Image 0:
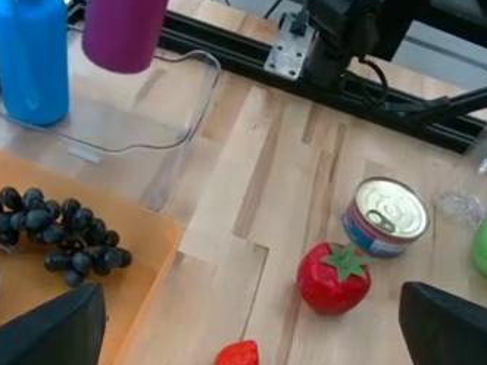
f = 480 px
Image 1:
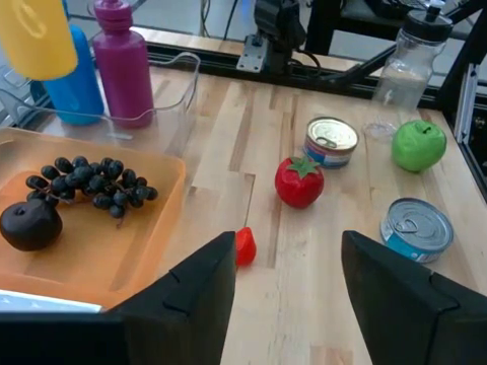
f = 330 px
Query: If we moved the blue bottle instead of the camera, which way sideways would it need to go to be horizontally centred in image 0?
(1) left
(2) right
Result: 2
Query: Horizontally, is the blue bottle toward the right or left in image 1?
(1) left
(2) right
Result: 1
